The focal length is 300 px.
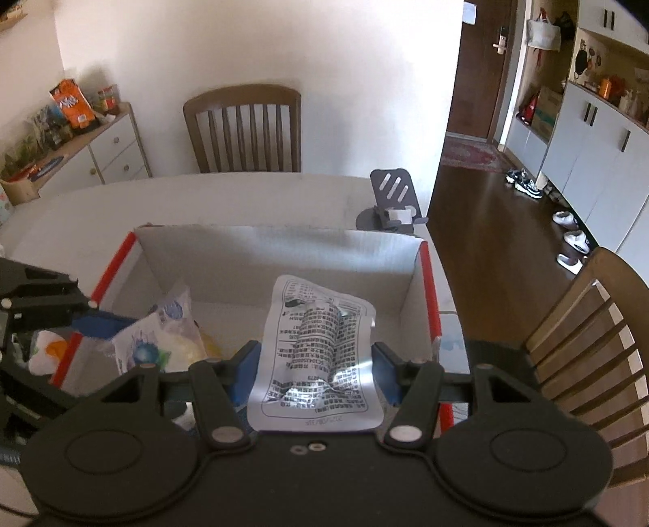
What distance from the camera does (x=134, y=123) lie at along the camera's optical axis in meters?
0.997

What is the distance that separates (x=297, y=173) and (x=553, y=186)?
228.3 centimetres

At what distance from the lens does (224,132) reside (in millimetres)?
1043

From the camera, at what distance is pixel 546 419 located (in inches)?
1.95

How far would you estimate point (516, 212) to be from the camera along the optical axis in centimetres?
169.6

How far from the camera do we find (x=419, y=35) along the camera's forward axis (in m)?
0.736

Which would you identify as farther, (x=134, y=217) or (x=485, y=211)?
(x=485, y=211)

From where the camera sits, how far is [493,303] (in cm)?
123.1

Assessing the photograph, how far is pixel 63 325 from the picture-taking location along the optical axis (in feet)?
0.421

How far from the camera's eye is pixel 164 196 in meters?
0.488

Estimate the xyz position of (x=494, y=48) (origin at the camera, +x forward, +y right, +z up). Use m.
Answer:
(1.718, 1.546, 2.000)

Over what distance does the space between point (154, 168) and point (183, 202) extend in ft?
3.214

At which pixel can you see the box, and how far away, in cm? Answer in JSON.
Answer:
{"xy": [280, 259], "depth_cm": 27.4}

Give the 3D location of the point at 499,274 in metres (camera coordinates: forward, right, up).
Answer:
(1.347, 0.928, 0.014)

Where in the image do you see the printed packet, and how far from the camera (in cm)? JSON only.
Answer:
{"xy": [316, 356], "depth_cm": 14.2}

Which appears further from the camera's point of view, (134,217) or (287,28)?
(287,28)

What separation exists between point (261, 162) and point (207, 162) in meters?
0.223

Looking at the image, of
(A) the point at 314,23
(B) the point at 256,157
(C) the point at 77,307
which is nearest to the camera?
(C) the point at 77,307

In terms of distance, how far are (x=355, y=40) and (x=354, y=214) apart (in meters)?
0.791
